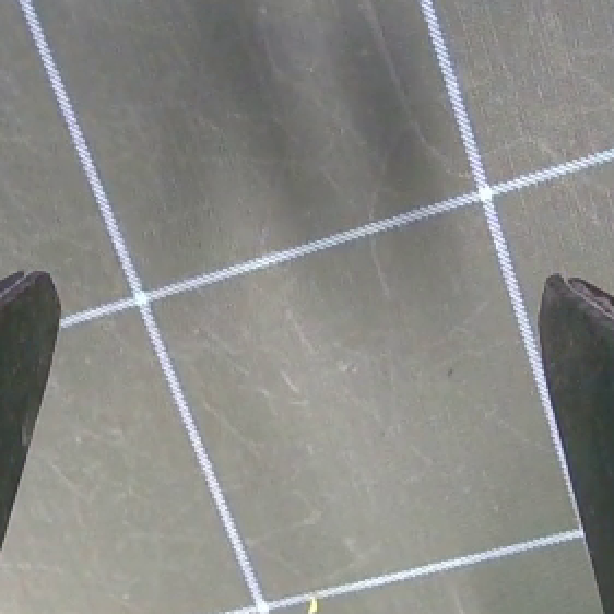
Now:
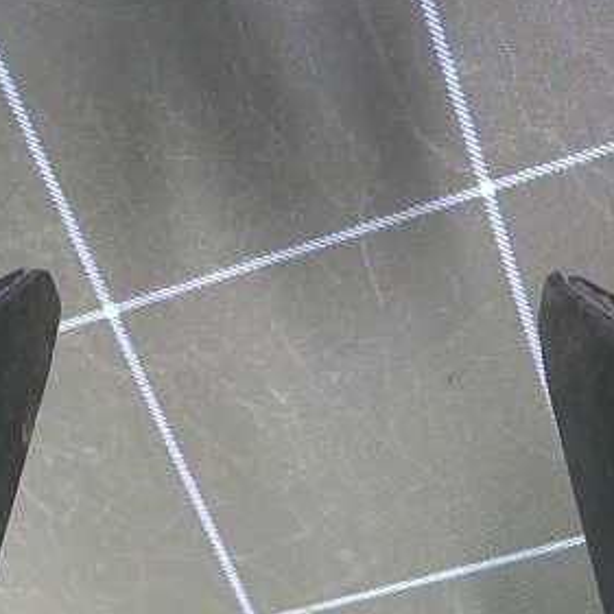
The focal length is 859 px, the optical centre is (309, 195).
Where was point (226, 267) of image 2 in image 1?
[247, 261]
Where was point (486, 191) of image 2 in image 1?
[484, 195]
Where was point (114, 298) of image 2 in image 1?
[145, 287]
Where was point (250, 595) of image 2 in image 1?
[259, 579]
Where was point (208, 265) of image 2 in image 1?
[231, 258]
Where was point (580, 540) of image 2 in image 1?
[573, 536]
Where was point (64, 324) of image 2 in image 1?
[95, 313]
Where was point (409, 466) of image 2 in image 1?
[411, 456]
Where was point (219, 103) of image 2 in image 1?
[246, 111]
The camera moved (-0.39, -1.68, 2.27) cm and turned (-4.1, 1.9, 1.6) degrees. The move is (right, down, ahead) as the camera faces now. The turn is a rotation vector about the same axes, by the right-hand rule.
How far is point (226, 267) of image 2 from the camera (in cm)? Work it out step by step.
Match in image 1: (247, 261)
Lens distortion: small
Corrected for the turn = (247, 261) rotated by (4.1, -1.9, -1.6) degrees = (220, 202)
Parallax in y = 202 − 267 = -65 px
Pixels from centre = 202 − 195 = 7 px
Depth = (focal length × move down − pixels from centre × move ahead) ÷ parallax = (859 × (-1.68) − 7 × 2.27) ÷ (-65) = (-1443.12 − 15.89) ÷ (-65) = -1459.01 ÷ (-65) = 22.4 cm
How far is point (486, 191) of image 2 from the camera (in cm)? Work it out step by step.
Match in image 1: (484, 195)
Lens distortion: small
Corrected for the turn = (484, 195) rotated by (4.1, -1.9, -1.6) degrees = (454, 129)
Parallax in y = 129 − 191 = -62 px
Pixels from centre = 129 − 195 = -66 px
Depth = (focal length × move down − pixels from centre × move ahead) ÷ parallax = (859 × (-1.68) − (-66) × 2.27) ÷ (-62) = (-1443.12 − (-149.82)) ÷ (-62) = -1293.3 ÷ (-62) = 20.9 cm
